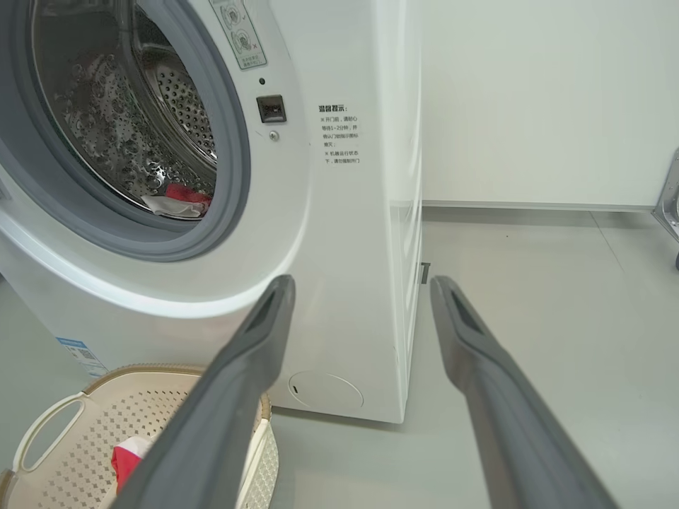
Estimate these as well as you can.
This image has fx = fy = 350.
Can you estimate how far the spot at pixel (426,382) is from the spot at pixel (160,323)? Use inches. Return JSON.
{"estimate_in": 16}
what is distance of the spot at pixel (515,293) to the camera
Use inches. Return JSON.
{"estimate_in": 28}
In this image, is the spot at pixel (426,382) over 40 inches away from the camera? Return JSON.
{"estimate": false}
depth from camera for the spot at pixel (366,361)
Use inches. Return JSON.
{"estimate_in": 16}
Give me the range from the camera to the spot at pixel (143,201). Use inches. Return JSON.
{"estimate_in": 18}
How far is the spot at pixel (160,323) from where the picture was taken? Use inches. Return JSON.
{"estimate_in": 18}
